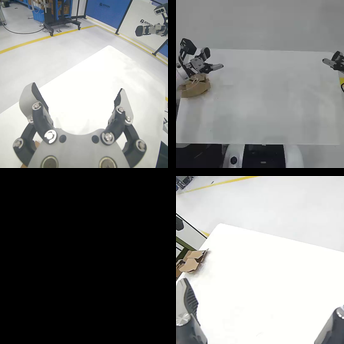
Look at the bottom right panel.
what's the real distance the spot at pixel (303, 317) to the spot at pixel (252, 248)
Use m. 0.34 m
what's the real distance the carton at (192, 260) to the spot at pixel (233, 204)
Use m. 2.24 m
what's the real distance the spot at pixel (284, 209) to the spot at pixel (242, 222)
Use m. 0.69 m
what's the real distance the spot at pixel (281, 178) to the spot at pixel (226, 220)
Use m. 1.15 m
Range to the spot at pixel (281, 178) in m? 2.38 m
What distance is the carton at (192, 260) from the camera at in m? 0.77 m
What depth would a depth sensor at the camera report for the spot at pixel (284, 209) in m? 1.87 m
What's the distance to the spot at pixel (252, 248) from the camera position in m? 0.59 m
